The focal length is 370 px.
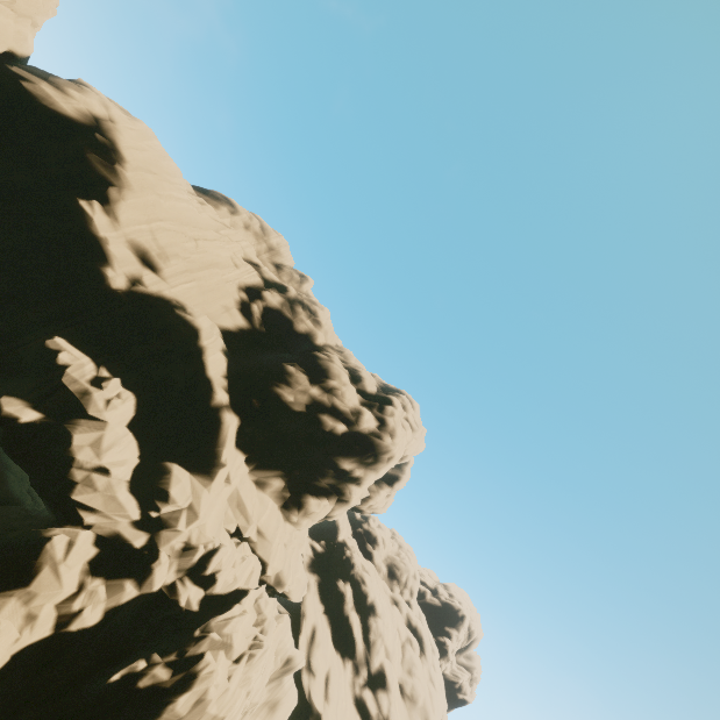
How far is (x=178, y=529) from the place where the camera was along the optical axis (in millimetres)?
16463

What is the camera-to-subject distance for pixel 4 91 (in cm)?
1985

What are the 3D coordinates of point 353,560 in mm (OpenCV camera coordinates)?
(-946, 23914, 44844)

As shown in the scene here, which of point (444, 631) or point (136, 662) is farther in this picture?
point (444, 631)

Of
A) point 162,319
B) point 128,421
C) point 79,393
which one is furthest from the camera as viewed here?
point 162,319

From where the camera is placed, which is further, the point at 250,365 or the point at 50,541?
the point at 250,365

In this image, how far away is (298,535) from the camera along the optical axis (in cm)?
2467

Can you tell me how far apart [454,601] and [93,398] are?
68.2m

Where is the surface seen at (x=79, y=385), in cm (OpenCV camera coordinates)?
(-1326, 119, 1751)

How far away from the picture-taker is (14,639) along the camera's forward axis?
12187 mm

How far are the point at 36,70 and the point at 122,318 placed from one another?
15154mm

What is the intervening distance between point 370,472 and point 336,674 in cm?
1900

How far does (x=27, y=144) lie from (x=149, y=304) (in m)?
10.7

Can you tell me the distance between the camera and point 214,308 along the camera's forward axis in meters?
27.6

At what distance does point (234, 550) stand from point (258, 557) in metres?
2.41

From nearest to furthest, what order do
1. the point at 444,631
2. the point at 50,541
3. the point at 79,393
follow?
the point at 50,541 < the point at 79,393 < the point at 444,631

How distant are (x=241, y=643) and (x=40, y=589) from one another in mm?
8022

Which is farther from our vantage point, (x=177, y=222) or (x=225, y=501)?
(x=177, y=222)

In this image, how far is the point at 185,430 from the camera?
2045 centimetres

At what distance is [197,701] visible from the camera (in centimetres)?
1424

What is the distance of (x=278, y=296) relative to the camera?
3384cm

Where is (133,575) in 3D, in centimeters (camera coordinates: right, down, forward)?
(-910, 858, 1493)

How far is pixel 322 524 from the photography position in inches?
1930
